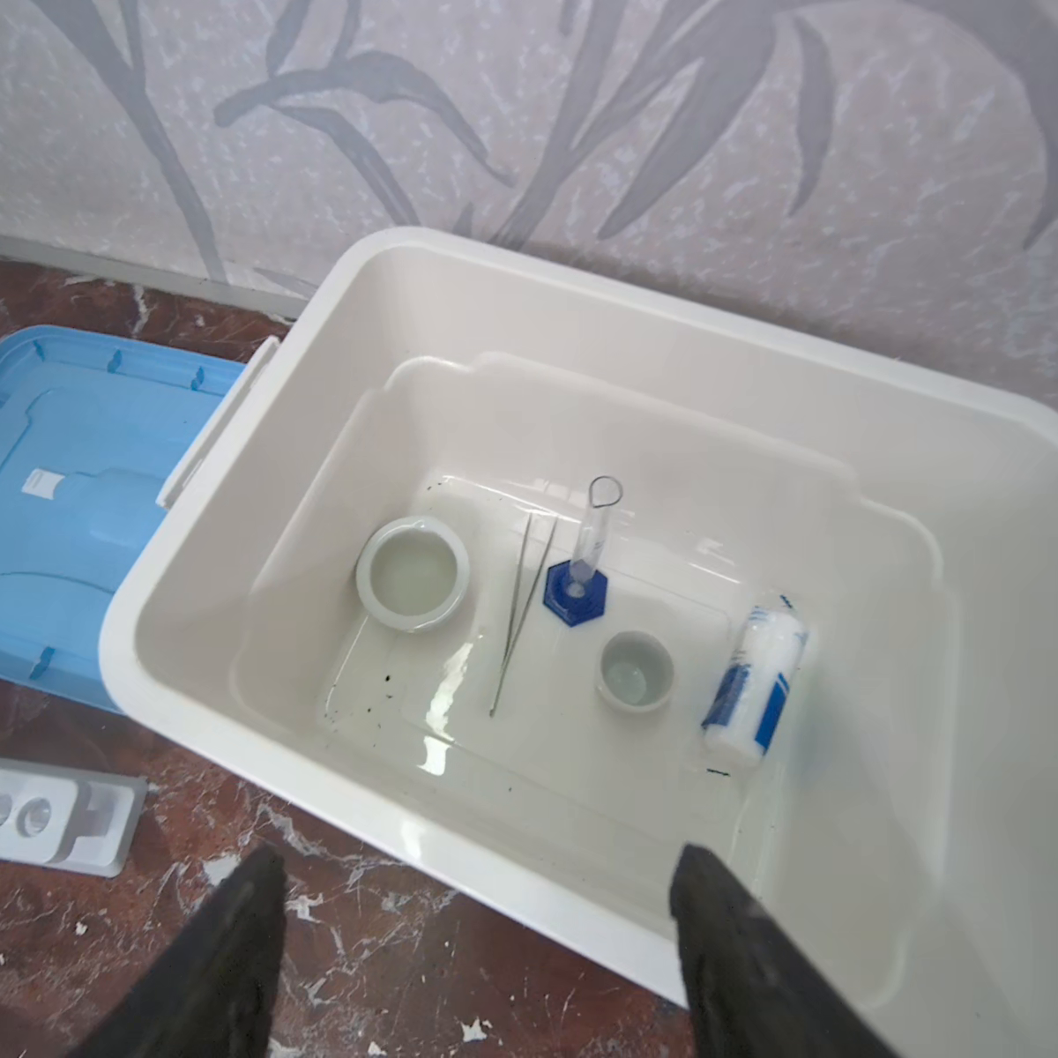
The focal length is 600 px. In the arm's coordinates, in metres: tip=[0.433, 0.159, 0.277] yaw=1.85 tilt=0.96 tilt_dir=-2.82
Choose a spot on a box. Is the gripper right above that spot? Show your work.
Box: at (1003, 596)
Spot straight below the gripper: (482, 875)
Error right in the image ≈ 0.209 m
Error up in the image ≈ 0.090 m
Image right, in the arm's axes = (cos(yaw), sin(yaw)) = (cos(1.85), sin(1.85)) = (-0.276, 0.961)
Image up, in the arm's axes = (-sin(yaw), cos(yaw)) = (-0.961, -0.276)
Move = error right × image right + error up × image up = 0.209 × (-0.276, 0.961) + 0.090 × (-0.961, -0.276) = (-0.144, 0.176) m
New position = tip + move = (0.433, 0.159) + (-0.144, 0.176) = (0.289, 0.335) m
Length of the move = √((-0.144)² + 0.176²) = 0.227 m
Lined up (within 0.02 m)? 0.227 ≥ 0.02, so no
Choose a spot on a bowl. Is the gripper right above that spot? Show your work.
Bowl: at (413, 574)
Spot straight below the gripper: (482, 875)
Error right in the image ≈ -0.047 m
Error up in the image ≈ 0.161 m
Image right, in the arm's axes = (cos(yaw), sin(yaw)) = (cos(1.85), sin(1.85)) = (-0.276, 0.961)
Image up, in the arm's axes = (-sin(yaw), cos(yaw)) = (-0.961, -0.276)
Move = error right × image right + error up × image up = -0.047 × (-0.276, 0.961) + 0.161 × (-0.961, -0.276) = (-0.142, -0.090) m
New position = tip + move = (0.433, 0.159) + (-0.142, -0.090) = (0.291, 0.069) m
Length of the move = √((-0.142)² + (-0.090)²) = 0.168 m
Lined up (within 0.02 m)? 0.168 ≥ 0.02, so no
